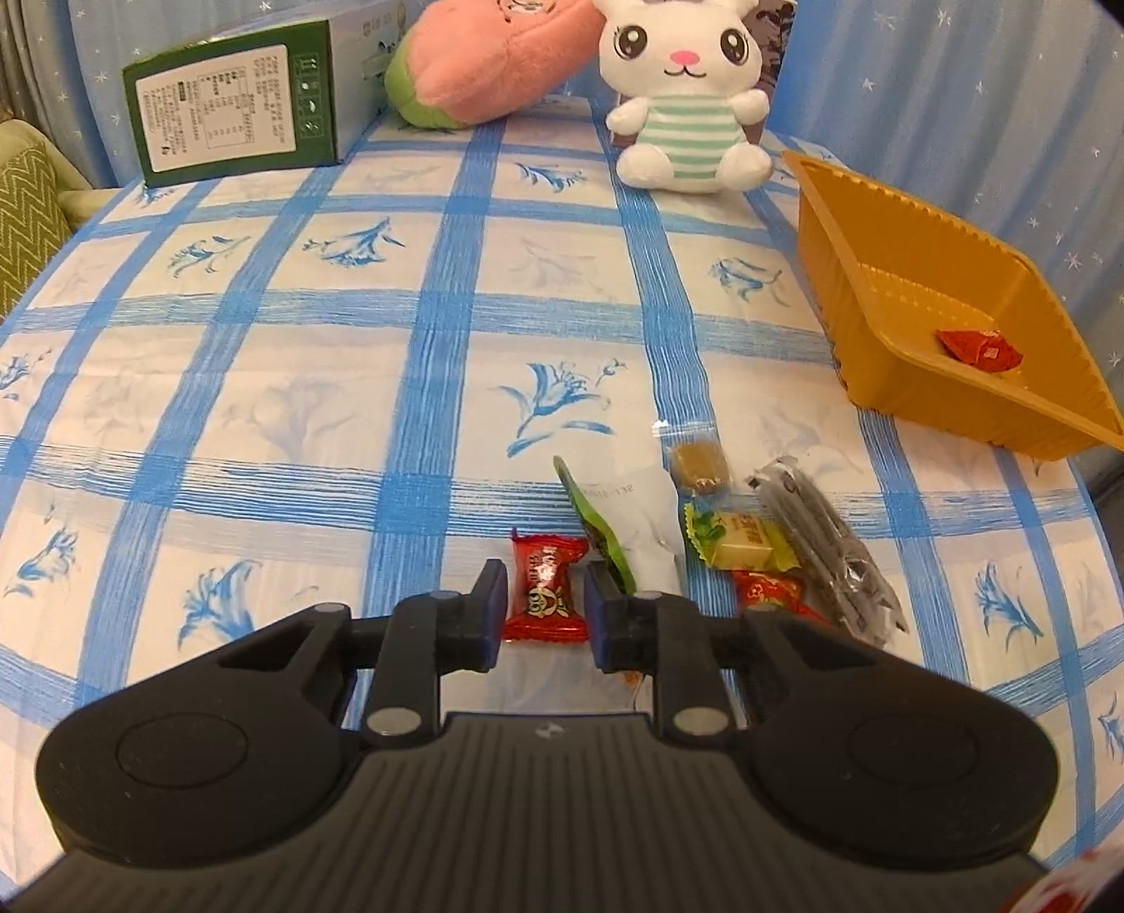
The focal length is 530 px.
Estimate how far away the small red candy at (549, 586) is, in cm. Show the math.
Physical span: about 3.6 cm
Endpoints: (545, 640), (554, 535)
Span in pixels = sqrt((554 - 545)^2 + (640 - 535)^2) = 105 px
Depth = focal length * physical span / span in pixels = 530 * 3.6 / 105 = 18.2 cm
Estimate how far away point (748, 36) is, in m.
0.279
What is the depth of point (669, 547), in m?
0.185
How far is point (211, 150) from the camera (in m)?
0.322
